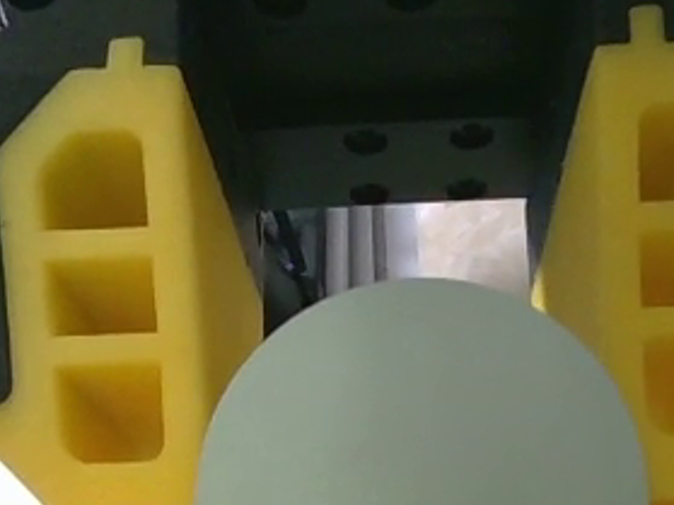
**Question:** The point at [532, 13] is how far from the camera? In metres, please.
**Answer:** Roughly 0.124 meters.

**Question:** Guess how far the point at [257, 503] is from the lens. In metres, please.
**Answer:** 0.079 meters, roughly.

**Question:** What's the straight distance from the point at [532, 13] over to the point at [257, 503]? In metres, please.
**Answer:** It comes to 0.075 meters.

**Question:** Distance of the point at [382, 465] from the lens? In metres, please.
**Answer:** The depth is 0.079 meters.

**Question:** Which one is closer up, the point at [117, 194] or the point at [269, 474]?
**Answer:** Looks like the point at [269, 474].

